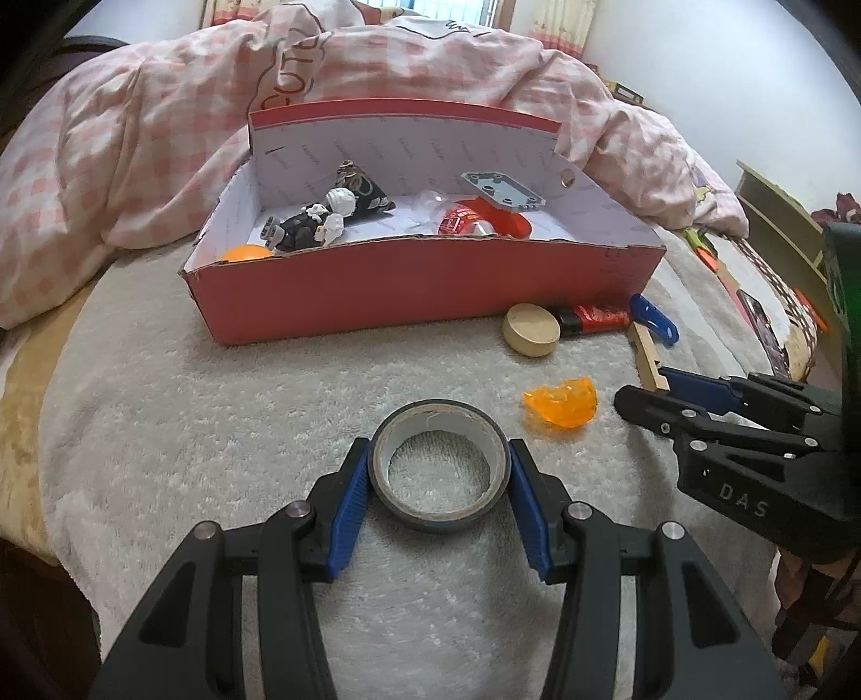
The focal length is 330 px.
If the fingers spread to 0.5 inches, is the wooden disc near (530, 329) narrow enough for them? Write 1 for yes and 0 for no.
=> 0
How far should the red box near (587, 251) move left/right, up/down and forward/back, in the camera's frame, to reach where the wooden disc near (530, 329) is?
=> Left: 1.3 inches; down: 1.6 inches; forward: 0.2 inches
